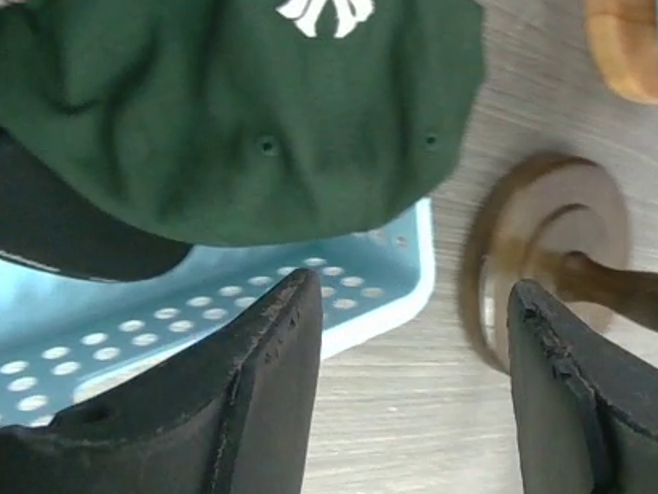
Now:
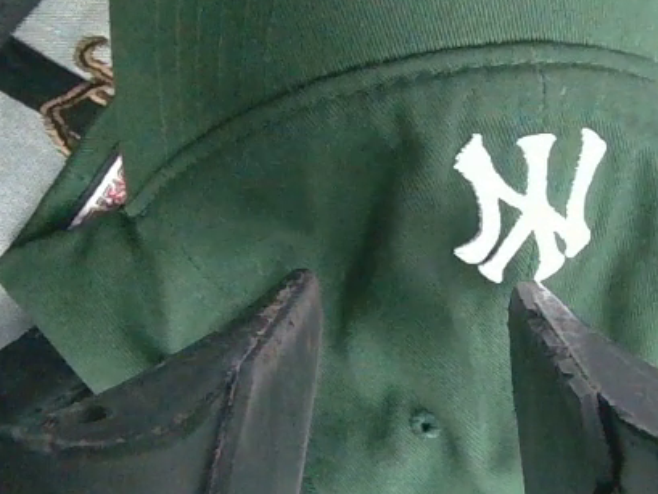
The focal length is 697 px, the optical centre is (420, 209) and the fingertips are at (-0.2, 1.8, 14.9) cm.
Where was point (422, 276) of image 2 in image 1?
[258, 26]
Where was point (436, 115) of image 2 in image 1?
out of view
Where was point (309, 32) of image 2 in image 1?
out of view
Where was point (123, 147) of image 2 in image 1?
out of view
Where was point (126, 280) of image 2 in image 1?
[30, 50]
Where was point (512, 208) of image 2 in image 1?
out of view
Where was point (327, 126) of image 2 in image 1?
out of view
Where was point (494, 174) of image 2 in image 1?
out of view
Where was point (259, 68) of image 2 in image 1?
out of view
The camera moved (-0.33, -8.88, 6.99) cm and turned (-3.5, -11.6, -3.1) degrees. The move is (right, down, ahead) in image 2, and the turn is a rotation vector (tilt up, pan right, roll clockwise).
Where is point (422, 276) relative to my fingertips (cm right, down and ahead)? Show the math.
Same point in image 1: (258, 26)
Lens distortion: small
With the camera's turn undone = (258, 26) rotated by (3.5, 11.6, 3.1) degrees = (411, -20)
Parallax in y = -20 − 276 = -296 px
Pixels from centre = -20 − 209 = -229 px
Depth = (focal length × move down − pixels from centre × move ahead) / parallax = (697 × (-8.88) − (-229) × 6.99) / (-296) = (-6189.36 − (-1600.71)) / (-296) = -4588.65 / (-296) = 15.5 cm
Right of the camera = (x − centre x) × depth / focal length = (422 − 420) × 15.5 / 697 = 0.0 cm
Down from the camera = (y − centre y) × depth / focal length = (276 − 209) × 15.5 / 697 = 1.5 cm
From the fingertips = (right, down, depth) − fingertips = (0.0, 1.5, 15.5) − (-0.2, 1.8, 14.9) = (0.2, -0.3, 0.6) cm
Between the fingers? maybe
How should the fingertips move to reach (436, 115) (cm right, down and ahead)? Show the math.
Same point in image 1: out of view, so can't triangulate
Depth by eye ≈ 13.8 cm
Right of the camera = (x − centre x) × depth / focal length = (436 − 420) × 13.8 / 697 = 0.3 cm
Down from the camera = (y − centre y) × depth / focal length = (115 − 209) × 13.8 / 697 = -1.9 cm
From the fingertips = (right, down, depth) − fingertips = (0.3, -1.9, 13.8) − (-0.2, 1.8, 14.9) = (0.5, -3.7, -1.1) cm
Between the fingers? no
